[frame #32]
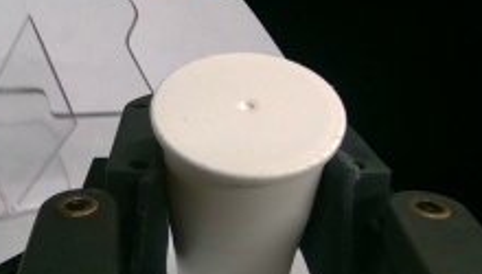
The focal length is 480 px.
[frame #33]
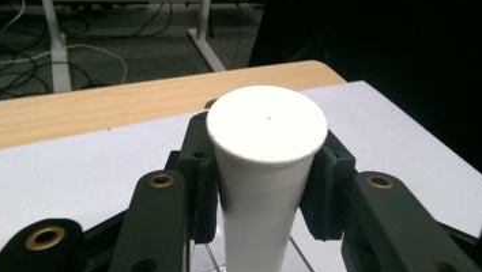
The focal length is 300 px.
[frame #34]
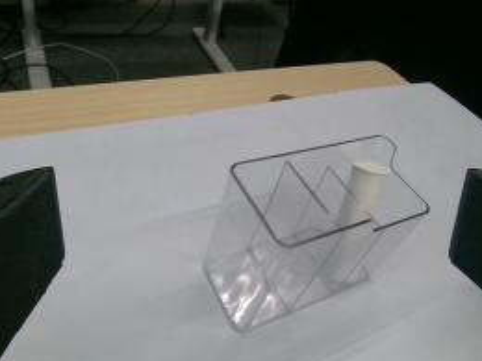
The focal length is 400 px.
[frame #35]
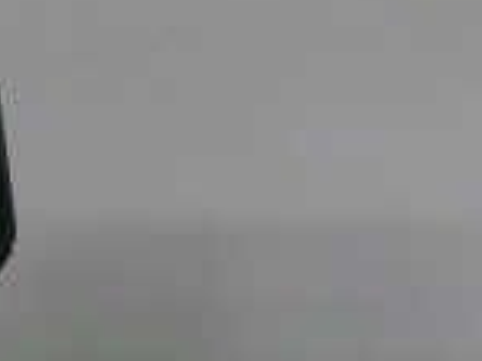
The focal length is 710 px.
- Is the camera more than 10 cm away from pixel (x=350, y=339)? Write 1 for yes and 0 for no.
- 1
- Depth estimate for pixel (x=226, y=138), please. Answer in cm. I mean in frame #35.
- 21.3 cm
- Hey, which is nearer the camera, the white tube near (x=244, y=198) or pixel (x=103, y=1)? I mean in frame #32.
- The white tube near (x=244, y=198)
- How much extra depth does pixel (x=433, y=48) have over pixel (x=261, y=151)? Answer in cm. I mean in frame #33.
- 68.6 cm
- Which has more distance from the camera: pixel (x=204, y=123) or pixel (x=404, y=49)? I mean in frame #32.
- Pixel (x=404, y=49)
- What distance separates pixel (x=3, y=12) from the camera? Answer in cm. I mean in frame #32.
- 18.8 cm
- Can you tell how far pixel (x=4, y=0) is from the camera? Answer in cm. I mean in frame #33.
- 146.0 cm
